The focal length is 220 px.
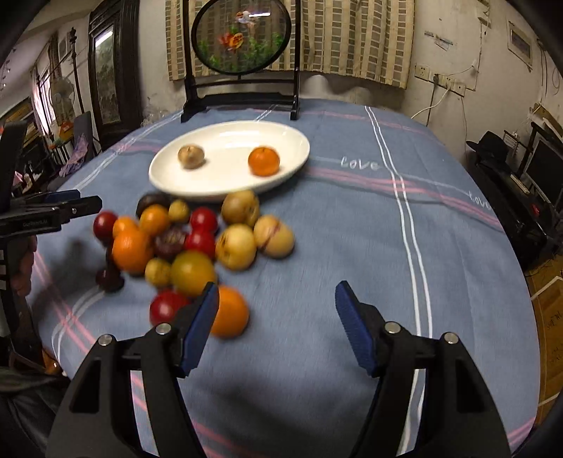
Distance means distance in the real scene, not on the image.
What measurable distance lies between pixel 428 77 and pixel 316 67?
2.088ft

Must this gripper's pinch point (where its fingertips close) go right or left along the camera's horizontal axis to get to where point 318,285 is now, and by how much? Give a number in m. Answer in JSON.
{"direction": "right", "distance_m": 0.034}

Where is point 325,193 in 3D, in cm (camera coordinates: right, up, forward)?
(6.1, 4.8, 27.7)

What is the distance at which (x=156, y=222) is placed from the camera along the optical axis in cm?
20.5

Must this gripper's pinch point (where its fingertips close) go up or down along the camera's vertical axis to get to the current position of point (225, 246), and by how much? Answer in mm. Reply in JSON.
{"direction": "up", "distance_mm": 23}

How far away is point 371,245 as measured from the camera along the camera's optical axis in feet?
0.702

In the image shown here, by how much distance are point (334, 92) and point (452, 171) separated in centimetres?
92.5

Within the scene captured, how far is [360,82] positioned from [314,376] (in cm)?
127.3

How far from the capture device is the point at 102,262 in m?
0.195

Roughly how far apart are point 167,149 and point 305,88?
101.4cm

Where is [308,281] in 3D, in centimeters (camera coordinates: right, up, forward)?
(2.6, -4.5, 18.5)

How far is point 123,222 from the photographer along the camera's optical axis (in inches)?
7.92

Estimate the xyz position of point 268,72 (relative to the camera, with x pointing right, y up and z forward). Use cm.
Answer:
(-5.7, 86.2, 96.2)

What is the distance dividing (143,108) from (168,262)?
5.811 feet

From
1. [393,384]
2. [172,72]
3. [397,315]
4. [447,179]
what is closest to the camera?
[393,384]

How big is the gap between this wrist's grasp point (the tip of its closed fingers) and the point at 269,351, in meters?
0.054

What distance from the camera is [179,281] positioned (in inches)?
6.19

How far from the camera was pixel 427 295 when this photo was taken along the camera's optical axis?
0.165 metres

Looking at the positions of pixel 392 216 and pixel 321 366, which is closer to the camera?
pixel 321 366

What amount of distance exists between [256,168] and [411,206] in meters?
0.219

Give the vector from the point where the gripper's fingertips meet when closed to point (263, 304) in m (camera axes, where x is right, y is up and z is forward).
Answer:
(-0.013, -0.025, 0.042)

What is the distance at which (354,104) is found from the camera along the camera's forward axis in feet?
2.021

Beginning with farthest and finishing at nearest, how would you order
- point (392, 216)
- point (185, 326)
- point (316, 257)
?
point (392, 216) > point (316, 257) > point (185, 326)

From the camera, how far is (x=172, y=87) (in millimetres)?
1172

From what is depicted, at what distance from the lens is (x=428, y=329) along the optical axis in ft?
0.462

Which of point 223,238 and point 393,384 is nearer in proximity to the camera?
point 393,384

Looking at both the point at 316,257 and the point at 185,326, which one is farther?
the point at 316,257
